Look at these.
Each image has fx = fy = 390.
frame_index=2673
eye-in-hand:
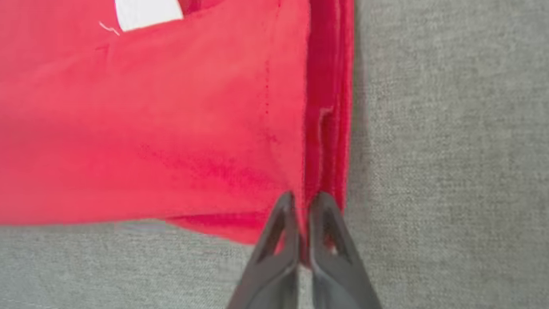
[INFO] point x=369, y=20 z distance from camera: 131 millimetres.
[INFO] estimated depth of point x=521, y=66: 107 millimetres.
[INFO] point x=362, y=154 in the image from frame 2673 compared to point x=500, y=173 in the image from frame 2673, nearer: Point x=500, y=173 in the image from frame 2673.
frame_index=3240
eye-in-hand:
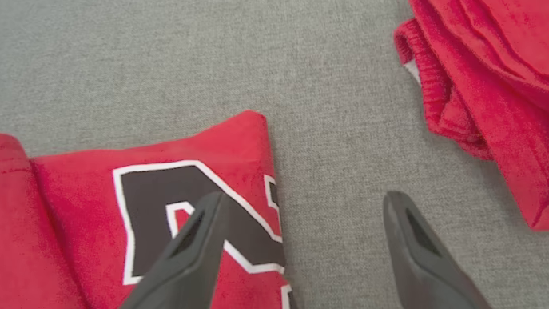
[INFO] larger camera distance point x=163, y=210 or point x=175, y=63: Point x=175, y=63.
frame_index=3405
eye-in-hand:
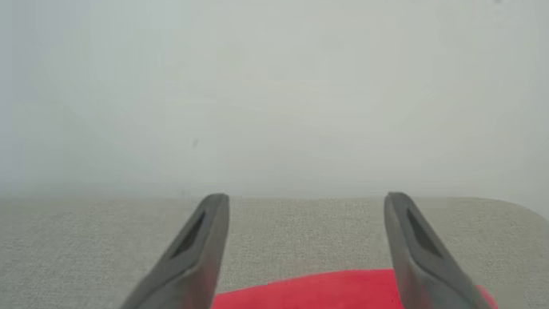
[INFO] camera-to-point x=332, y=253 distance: 353 millimetres.
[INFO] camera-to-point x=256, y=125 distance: 548 millimetres.
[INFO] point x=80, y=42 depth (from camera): 500 millimetres.
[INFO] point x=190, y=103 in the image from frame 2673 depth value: 141 millimetres.
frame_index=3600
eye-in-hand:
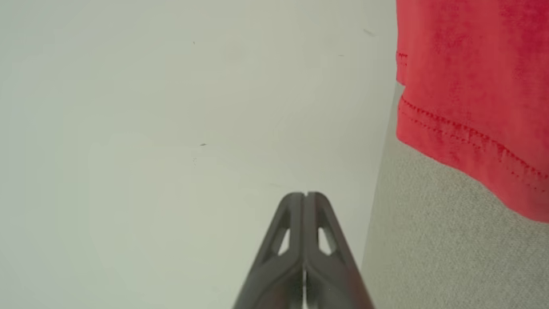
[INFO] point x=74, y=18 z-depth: 546 millimetres.
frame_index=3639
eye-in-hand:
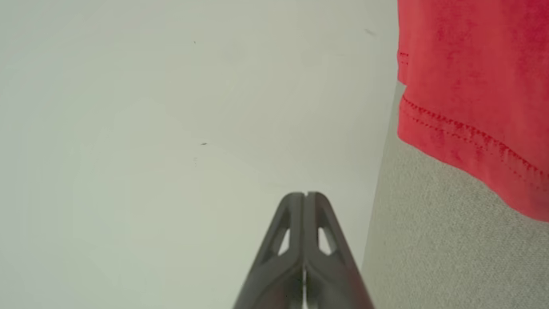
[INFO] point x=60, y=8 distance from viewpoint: 542 millimetres.
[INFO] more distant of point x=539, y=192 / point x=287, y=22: Point x=287, y=22.
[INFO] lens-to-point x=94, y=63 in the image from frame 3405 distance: 513 millimetres.
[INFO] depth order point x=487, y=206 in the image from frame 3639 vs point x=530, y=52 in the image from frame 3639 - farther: Point x=487, y=206 in the image from frame 3639.
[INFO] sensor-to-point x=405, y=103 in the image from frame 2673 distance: 121 millimetres.
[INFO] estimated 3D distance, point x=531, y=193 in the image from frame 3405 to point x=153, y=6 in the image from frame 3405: 605 millimetres.
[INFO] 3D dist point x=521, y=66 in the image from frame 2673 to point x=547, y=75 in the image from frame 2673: 7 millimetres.
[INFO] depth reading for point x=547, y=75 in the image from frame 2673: 103 millimetres.
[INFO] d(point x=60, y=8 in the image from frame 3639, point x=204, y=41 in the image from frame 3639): 186 millimetres.
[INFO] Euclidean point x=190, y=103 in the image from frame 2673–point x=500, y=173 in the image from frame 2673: 102 millimetres.
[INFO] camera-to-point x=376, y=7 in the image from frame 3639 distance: 520 millimetres.
